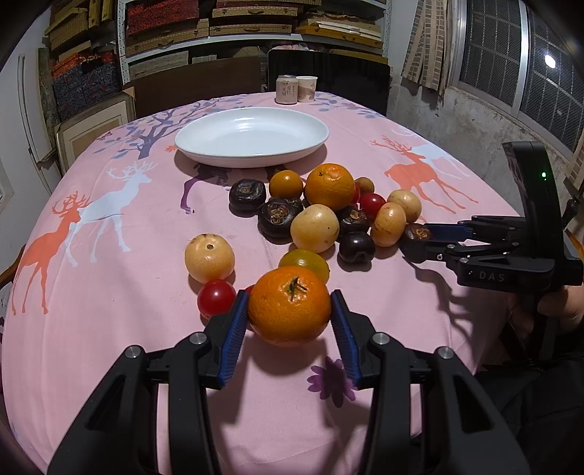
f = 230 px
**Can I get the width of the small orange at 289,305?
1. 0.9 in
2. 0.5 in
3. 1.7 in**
3.

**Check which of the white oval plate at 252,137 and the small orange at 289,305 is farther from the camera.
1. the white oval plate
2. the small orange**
1.

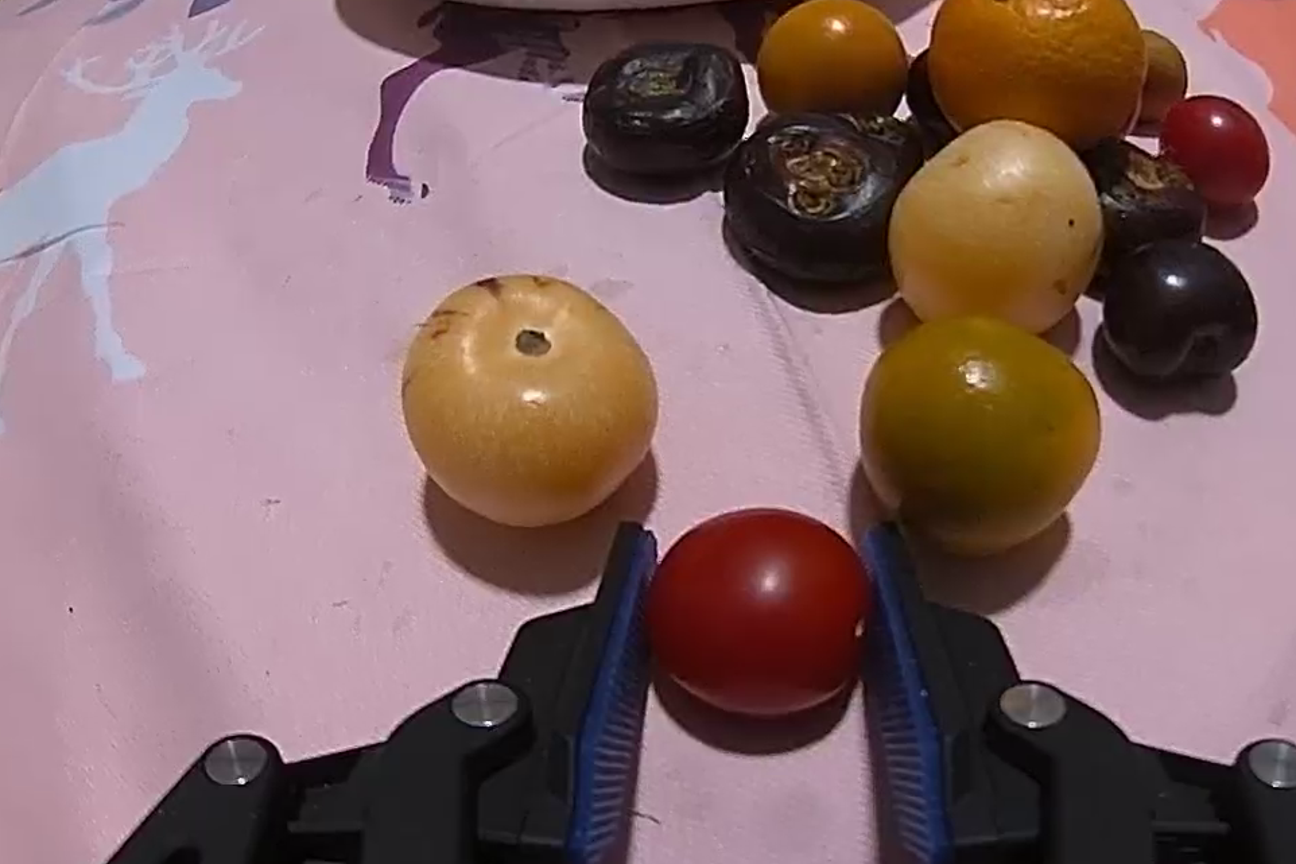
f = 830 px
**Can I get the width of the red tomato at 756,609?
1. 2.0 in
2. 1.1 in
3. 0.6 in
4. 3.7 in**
2.

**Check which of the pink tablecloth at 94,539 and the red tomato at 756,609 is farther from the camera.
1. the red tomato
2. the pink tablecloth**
2.

